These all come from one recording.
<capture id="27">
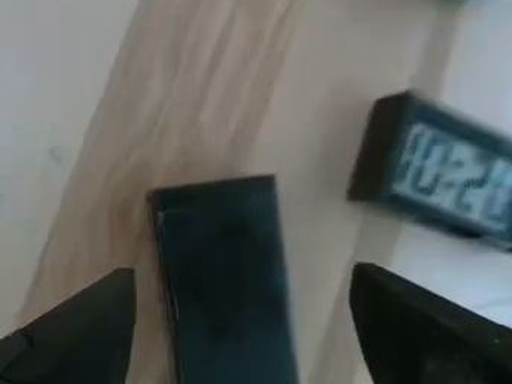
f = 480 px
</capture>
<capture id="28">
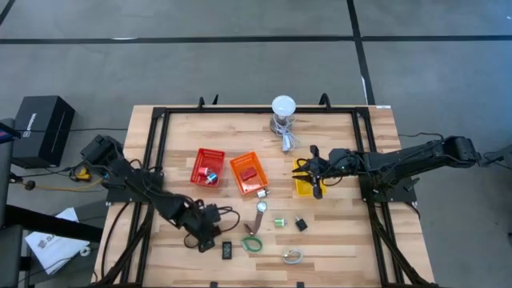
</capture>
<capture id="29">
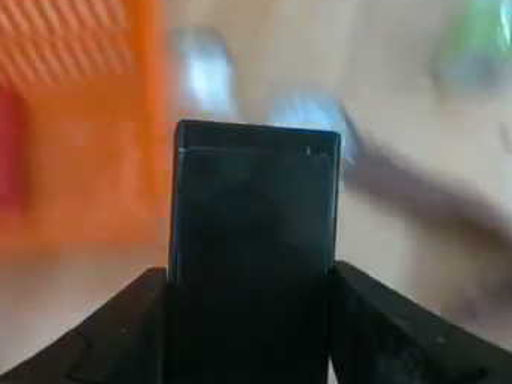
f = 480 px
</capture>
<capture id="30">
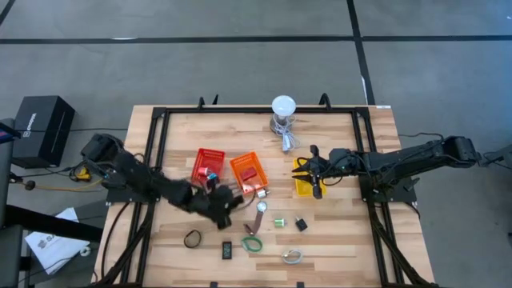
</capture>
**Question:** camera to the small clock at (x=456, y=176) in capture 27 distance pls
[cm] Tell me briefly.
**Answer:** Depth: 16.0 centimetres.

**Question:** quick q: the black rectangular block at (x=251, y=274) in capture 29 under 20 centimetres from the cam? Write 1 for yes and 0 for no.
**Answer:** 1

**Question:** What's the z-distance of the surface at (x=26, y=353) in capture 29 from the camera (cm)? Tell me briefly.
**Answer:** 17.7 centimetres.

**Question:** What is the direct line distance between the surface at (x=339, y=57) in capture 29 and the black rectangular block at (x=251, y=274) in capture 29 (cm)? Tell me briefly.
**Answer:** roughly 17.6 centimetres

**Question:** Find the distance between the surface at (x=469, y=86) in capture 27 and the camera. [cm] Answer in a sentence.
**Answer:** The camera is 17.7 centimetres from the surface at (x=469, y=86) in capture 27.

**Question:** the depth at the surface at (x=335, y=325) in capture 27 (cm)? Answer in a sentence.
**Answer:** I'd estimate 16.2 centimetres.

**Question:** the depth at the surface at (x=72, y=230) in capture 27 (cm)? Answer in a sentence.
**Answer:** Its depth is about 13.1 centimetres.

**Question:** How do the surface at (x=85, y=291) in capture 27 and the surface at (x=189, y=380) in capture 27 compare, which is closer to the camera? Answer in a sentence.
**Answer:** The surface at (x=85, y=291) in capture 27 is nearer.

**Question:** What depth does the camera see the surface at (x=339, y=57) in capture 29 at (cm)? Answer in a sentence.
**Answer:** I'd estimate 24.6 centimetres.

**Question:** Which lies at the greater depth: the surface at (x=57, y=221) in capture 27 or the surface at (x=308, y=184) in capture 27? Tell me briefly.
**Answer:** the surface at (x=308, y=184) in capture 27

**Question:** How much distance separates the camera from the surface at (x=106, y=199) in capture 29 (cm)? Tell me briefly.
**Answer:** Close to 20.5 centimetres.

